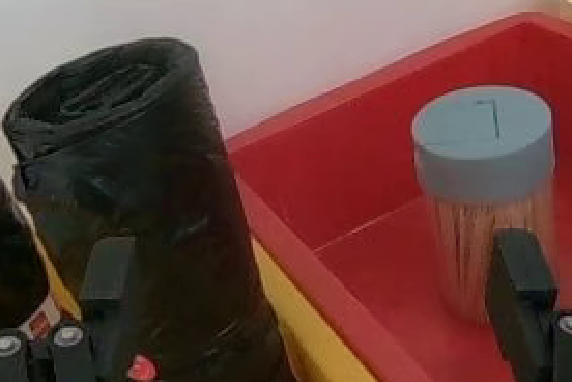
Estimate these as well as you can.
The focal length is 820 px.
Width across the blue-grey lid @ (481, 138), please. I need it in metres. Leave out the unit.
0.049
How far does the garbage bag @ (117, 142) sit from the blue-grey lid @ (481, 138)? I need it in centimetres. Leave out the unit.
15.9
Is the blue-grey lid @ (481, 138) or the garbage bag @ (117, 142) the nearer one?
garbage bag
